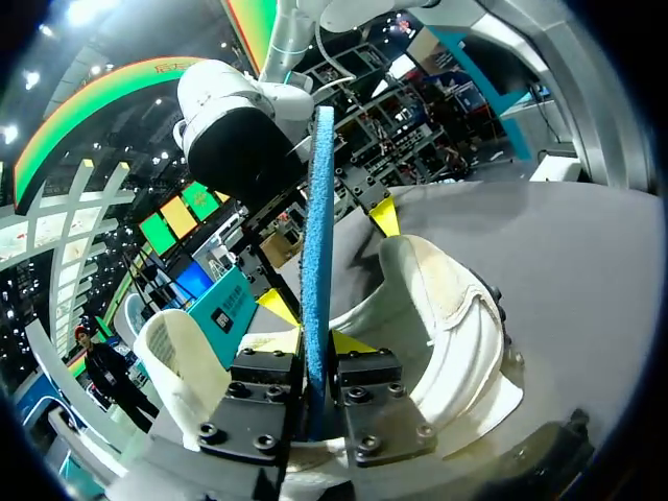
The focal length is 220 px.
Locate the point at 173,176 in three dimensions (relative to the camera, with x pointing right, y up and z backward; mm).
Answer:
(-4660, 2228, -5353)

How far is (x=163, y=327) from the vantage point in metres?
0.092

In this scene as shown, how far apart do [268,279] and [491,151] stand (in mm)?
3429

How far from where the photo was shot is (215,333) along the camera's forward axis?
0.411 m

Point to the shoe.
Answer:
(448, 303)

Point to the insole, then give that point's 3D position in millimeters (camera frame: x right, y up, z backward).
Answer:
(316, 209), at (-3, 14, -76)

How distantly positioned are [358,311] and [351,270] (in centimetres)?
29.4

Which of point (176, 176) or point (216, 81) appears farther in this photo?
point (176, 176)

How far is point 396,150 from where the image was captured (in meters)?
2.211

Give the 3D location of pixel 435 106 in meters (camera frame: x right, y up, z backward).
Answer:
(1.869, 2.418, -2.831)

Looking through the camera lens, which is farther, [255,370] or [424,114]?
[424,114]

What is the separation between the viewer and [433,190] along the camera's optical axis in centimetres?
46.8

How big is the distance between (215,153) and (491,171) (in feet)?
8.848

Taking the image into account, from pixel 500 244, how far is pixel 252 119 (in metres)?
0.258

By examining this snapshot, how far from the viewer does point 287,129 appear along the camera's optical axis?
291 millimetres

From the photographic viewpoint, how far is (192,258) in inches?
223.87

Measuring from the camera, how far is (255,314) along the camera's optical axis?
59.2 centimetres

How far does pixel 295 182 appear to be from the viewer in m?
0.173

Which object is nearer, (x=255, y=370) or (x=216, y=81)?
(x=255, y=370)
